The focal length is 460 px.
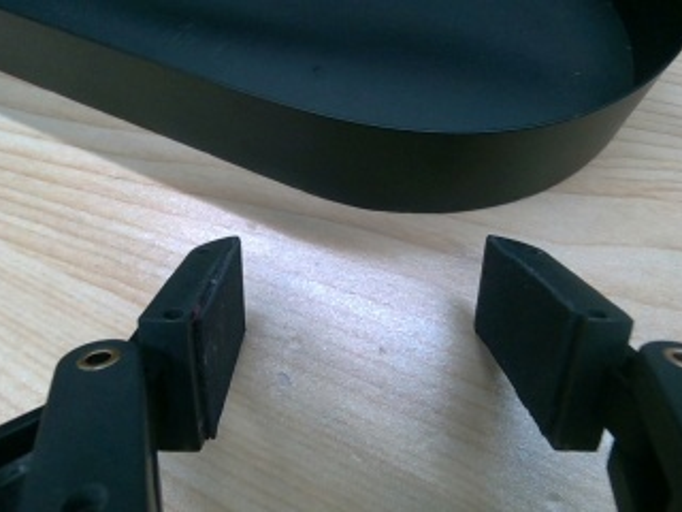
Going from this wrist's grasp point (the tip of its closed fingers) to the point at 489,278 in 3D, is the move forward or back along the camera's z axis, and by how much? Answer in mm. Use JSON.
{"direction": "back", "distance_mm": 21}

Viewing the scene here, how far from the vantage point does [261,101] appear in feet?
0.33

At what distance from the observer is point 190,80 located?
4.18 inches

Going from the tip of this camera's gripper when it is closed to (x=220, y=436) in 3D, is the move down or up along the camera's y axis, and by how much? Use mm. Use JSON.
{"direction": "down", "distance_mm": 32}

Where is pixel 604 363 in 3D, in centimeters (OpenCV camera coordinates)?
(3.8, 1.6, 6.8)

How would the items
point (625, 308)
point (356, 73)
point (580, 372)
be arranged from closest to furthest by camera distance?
1. point (580, 372)
2. point (625, 308)
3. point (356, 73)

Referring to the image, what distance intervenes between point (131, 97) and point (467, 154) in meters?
0.09

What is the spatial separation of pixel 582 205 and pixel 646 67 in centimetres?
5.4

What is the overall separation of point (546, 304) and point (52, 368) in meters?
0.10

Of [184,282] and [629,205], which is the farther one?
[629,205]

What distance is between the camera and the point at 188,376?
6.6 centimetres

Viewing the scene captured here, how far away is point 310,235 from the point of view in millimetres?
121

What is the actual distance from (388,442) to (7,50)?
0.15 metres

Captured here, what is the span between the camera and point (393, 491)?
0.306 feet

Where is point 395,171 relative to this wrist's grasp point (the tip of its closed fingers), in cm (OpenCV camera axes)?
(0.8, -2.6, -0.2)

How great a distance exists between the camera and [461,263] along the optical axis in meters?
0.12

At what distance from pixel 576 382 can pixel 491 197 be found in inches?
2.54

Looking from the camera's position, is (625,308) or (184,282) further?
(625,308)

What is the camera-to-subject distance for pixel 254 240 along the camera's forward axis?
120mm

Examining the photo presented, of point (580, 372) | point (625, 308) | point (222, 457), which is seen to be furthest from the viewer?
point (625, 308)

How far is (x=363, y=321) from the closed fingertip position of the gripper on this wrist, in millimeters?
9

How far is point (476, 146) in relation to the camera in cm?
10.3

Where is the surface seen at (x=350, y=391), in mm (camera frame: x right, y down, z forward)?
(2, 30, 102)

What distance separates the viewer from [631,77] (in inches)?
5.91

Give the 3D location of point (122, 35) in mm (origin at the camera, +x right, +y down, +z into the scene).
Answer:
(-74, -75, 154)

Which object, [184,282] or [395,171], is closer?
[184,282]

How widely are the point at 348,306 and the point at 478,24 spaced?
0.11 metres
